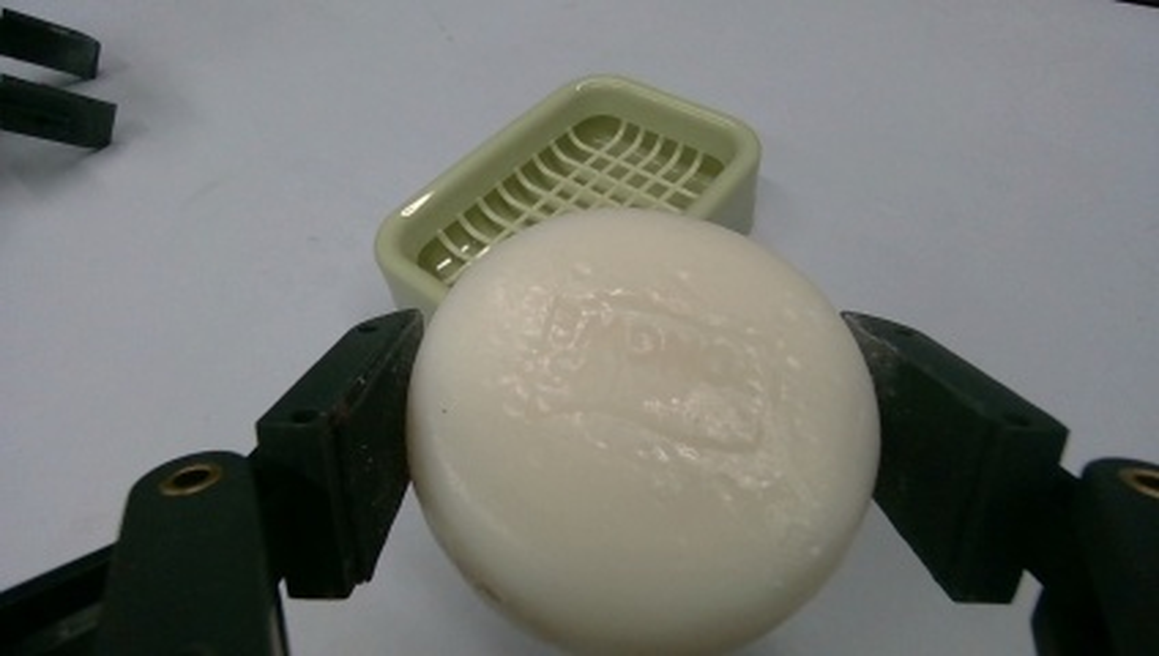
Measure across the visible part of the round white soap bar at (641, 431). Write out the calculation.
True span ≈ 6.2 cm
Edge pixels: (408, 431), (876, 431)
Span in the image = 876 - 408 = 468 px
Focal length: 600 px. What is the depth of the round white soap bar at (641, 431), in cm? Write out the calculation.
Distance from the camera = focal length * true span / span in the image = 600 * 6.2 / 468 = 7.9 cm
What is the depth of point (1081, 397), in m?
0.170
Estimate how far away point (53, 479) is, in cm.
18.4
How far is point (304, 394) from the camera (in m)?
0.073
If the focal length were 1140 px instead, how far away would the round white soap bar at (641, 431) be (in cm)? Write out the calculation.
Distance from the camera = focal length * true span / span in the image = 1140 * 6.2 / 468 = 15.1 cm
